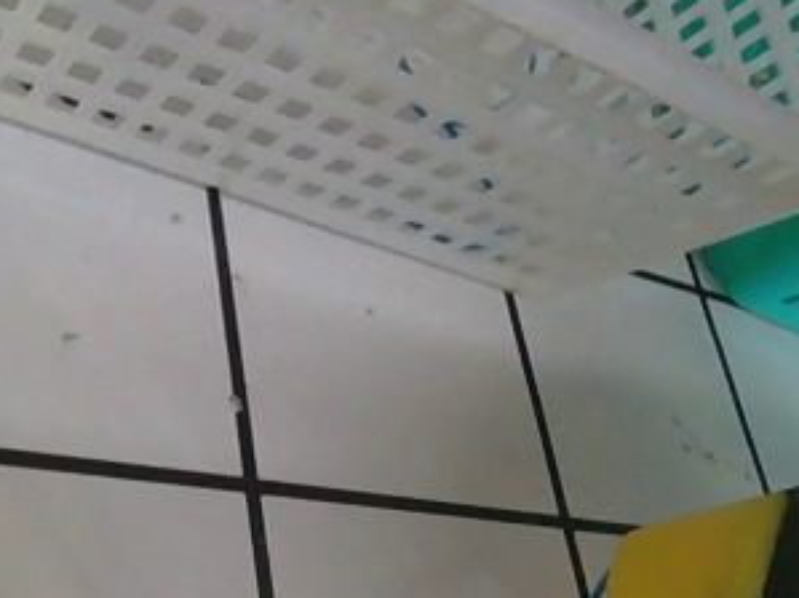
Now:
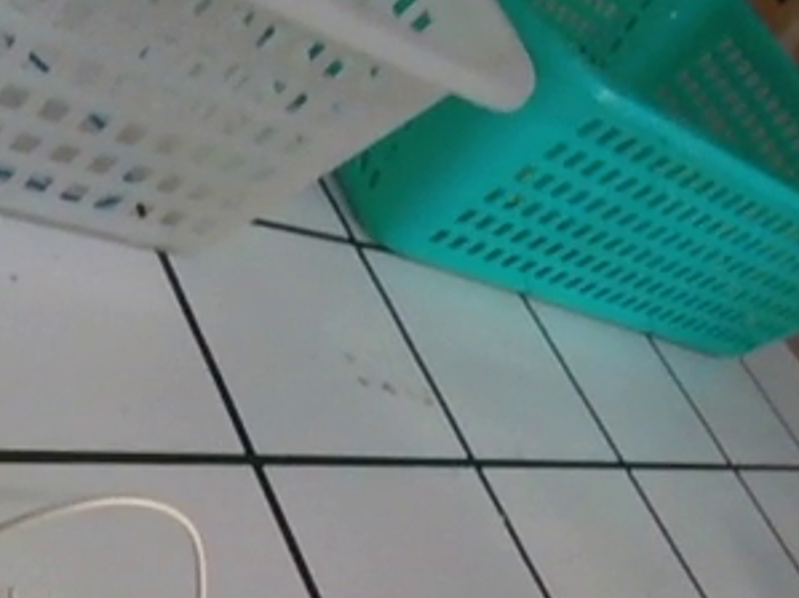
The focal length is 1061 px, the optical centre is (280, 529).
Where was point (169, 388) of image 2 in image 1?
[496, 439]
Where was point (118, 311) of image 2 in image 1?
[460, 353]
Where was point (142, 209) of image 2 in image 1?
[504, 258]
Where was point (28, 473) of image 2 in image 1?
[357, 516]
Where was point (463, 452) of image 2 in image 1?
hidden
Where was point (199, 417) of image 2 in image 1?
[521, 473]
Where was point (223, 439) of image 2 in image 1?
[540, 498]
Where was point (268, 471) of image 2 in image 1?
[578, 537]
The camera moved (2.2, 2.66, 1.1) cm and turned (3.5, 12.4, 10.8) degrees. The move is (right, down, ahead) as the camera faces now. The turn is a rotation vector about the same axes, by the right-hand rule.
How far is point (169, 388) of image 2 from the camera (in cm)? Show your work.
Same point in image 1: (496, 439)
Lens distortion: small
With the camera's turn undone = (496, 439) rotated by (-3.5, -12.4, -10.8) degrees = (250, 488)
Parallax in y = 488 - 388 = 100 px
Pixels from centre = 488 - 529 = -41 px
Depth = (focal length * move down - pixels from centre * move ahead) / parallax = (1061 * 2.66 - (-41) * 1.1) / 100 = (2822.26 - (-45.1)) / 100 = 2867.36 / 100 = 28.7 cm
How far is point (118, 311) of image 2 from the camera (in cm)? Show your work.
Same point in image 1: (460, 353)
Lens distortion: small
With the camera's turn undone = (460, 353) rotated by (-3.5, -12.4, -10.8) degrees = (200, 412)
Parallax in y = 412 - 311 = 101 px
Pixels from centre = 412 - 529 = -117 px
Depth = (focal length * move down - pixels from centre * move ahead) / parallax = (1061 * 2.66 - (-117) * 1.1) / 101 = (2822.26 - (-128.7)) / 101 = 2950.96 / 101 = 29.2 cm
